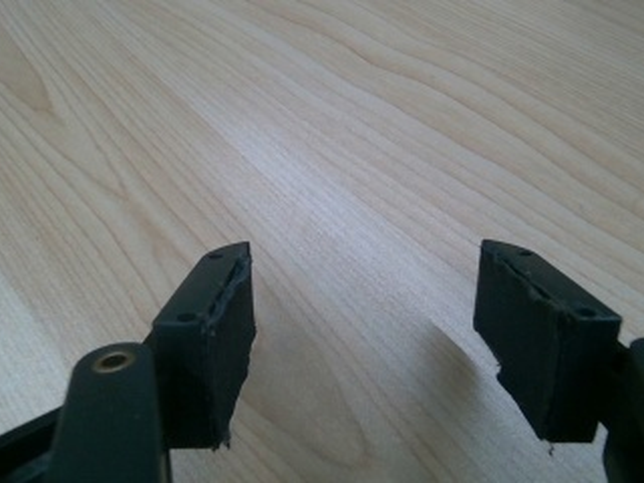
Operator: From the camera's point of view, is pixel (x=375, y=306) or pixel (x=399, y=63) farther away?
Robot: Pixel (x=399, y=63) is the more distant one.
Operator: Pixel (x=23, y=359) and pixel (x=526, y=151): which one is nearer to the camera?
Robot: Closer: pixel (x=23, y=359)
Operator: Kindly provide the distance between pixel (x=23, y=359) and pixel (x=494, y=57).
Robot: Close to 7.7 inches.
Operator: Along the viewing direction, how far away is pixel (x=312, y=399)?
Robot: Depth: 4.2 inches.
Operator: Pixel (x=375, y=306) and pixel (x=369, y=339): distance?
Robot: Best guess: 0.4 inches.
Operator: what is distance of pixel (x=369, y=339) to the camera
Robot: About 4.5 inches.
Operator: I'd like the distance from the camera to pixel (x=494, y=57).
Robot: Its depth is about 7.1 inches.
